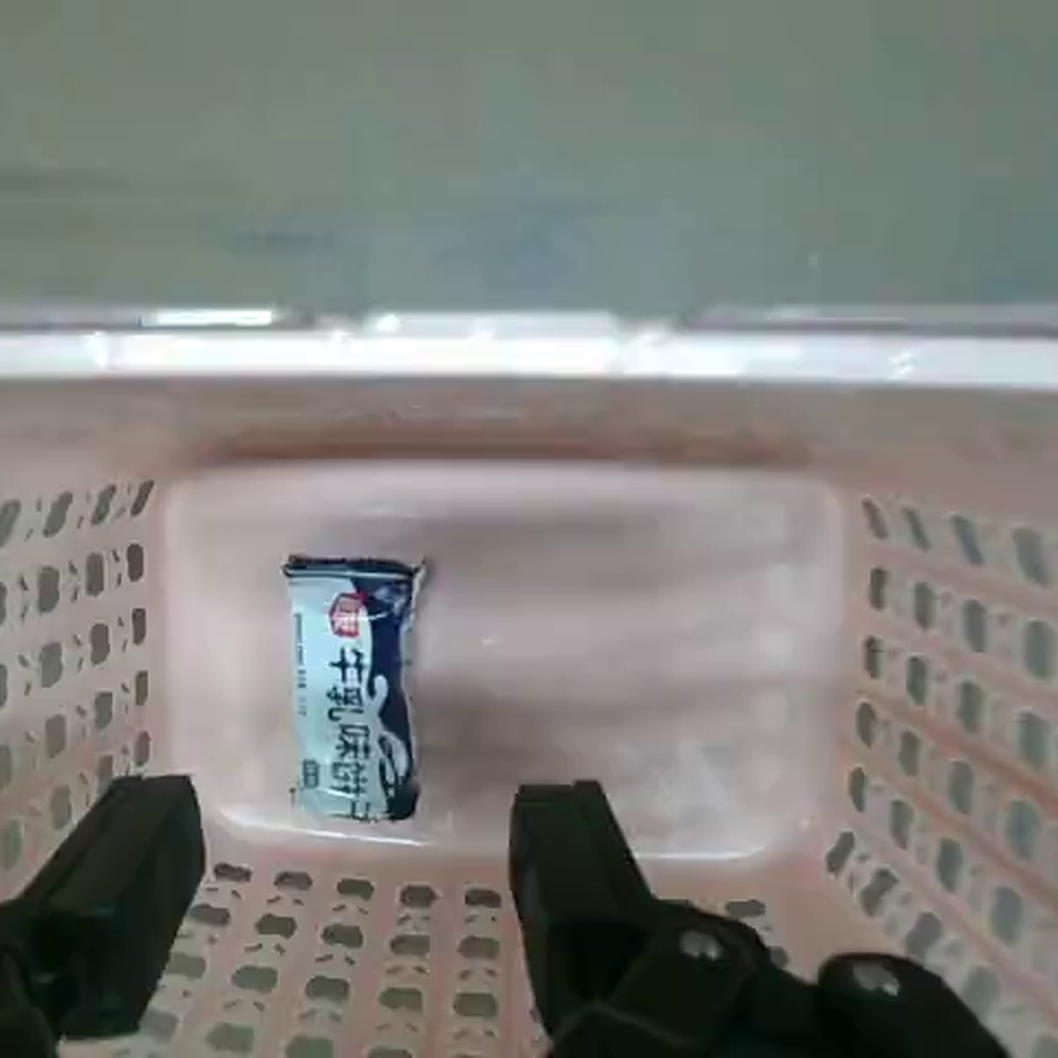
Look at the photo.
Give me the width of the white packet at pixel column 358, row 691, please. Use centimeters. 3.7
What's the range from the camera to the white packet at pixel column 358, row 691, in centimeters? 28.3
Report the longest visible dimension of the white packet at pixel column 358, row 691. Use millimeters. 88
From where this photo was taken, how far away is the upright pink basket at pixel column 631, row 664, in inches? 11.6
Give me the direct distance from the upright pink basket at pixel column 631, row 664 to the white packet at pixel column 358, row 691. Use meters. 0.095
